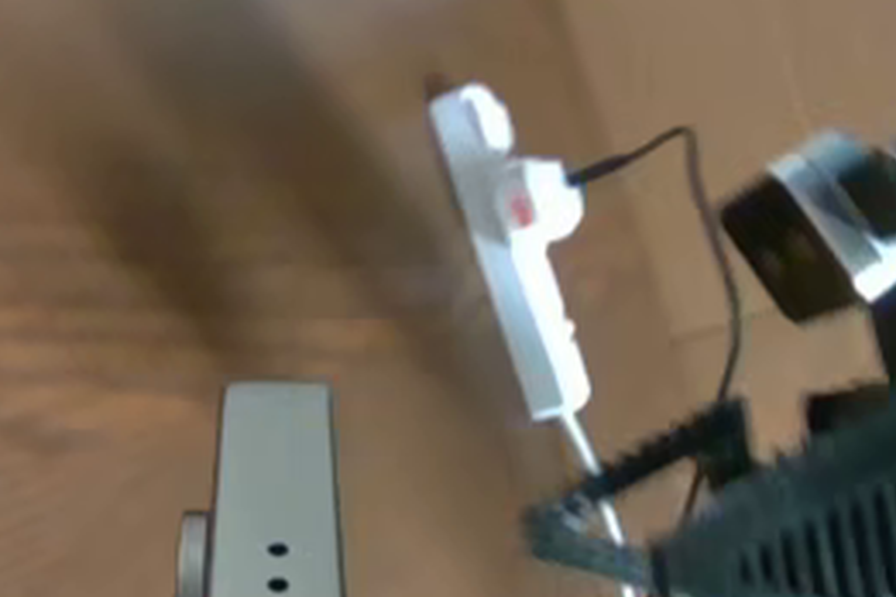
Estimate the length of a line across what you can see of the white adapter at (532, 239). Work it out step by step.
Real size ≈ 20.4 cm
Edges: (482, 88), (586, 397)
Size in the image = √((586 − 482)² + (397 − 88)²) = 326 px
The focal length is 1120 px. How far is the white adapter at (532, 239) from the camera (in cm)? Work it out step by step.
Distance from the camera = focal length × real size / size in the image = 1120 × 20.4 / 326 = 70.1 cm
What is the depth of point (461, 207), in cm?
68.3
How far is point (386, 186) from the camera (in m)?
0.607
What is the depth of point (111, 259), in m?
0.390
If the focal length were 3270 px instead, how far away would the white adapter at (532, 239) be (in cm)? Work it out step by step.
Distance from the camera = focal length × real size / size in the image = 3270 × 20.4 / 326 = 204.6 cm
